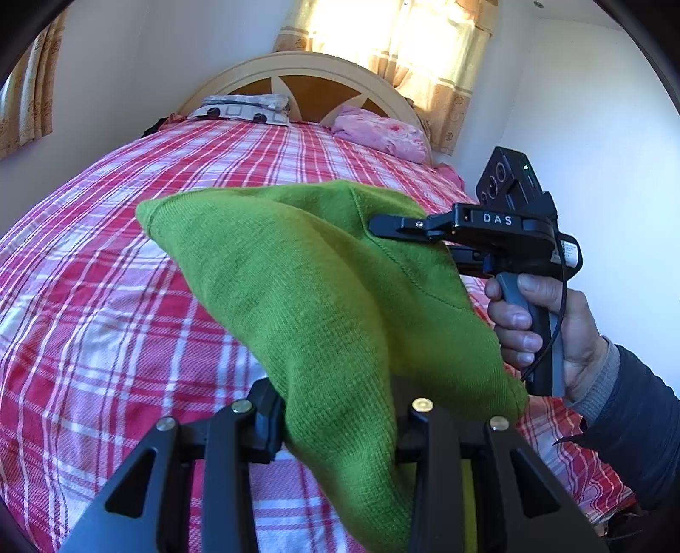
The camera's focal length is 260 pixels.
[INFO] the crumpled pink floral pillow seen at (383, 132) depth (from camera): 123.9 centimetres
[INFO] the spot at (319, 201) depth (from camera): 17.3 centimetres
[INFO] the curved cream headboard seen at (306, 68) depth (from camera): 119.6 centimetres
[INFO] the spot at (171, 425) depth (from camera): 6.1 centimetres
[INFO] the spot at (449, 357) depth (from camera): 12.4 centimetres
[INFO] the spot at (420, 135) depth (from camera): 129.4 centimetres
